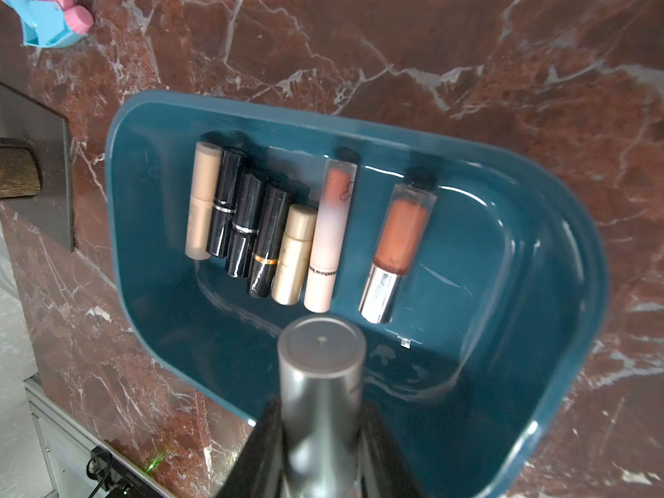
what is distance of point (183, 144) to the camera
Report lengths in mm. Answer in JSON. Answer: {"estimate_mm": 191}
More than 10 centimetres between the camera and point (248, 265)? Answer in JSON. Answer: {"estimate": true}
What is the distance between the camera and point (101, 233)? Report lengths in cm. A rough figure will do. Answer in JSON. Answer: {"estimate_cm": 29}
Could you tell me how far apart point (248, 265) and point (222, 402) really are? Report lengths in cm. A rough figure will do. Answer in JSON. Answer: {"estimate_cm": 9}
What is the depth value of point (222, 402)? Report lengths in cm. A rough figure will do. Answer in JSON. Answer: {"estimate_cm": 18}
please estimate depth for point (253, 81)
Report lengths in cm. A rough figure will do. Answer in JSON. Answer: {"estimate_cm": 19}
